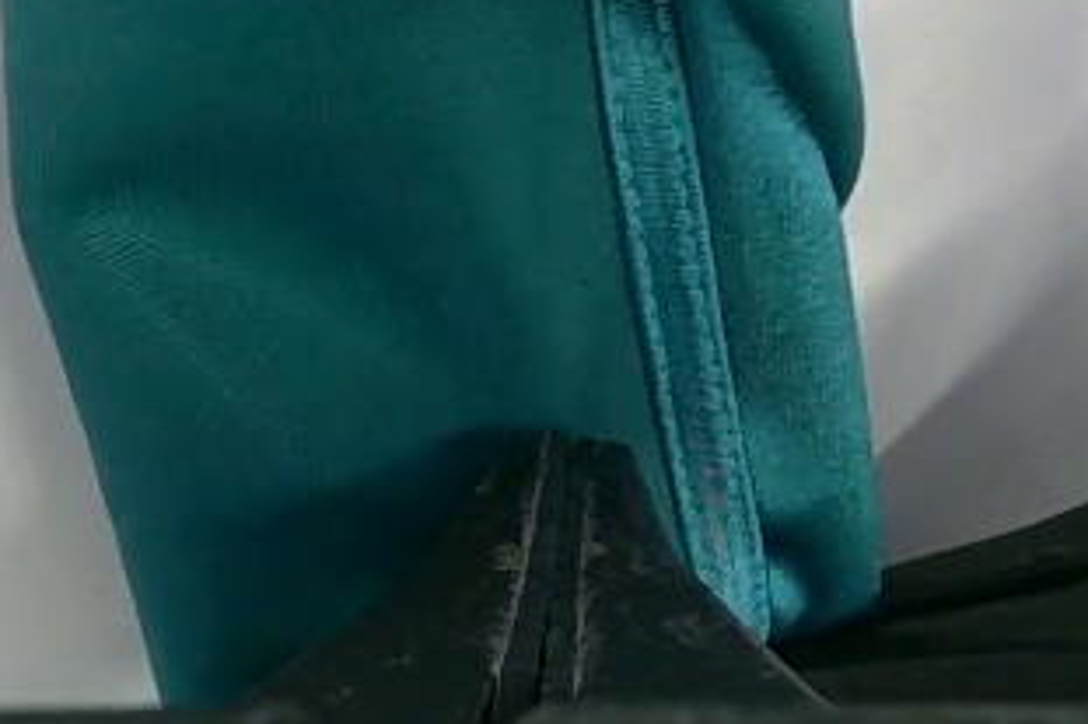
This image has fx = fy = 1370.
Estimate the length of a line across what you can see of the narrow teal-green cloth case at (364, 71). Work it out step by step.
Actual size ≈ 7.6 cm
Opposite edges: (9, 85), (851, 53)
Size in the image = √((851 − 9)² + (85 − 53)²) = 843 px
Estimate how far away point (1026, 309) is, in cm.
20.0
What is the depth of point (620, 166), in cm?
13.2
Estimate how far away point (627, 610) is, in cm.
9.3
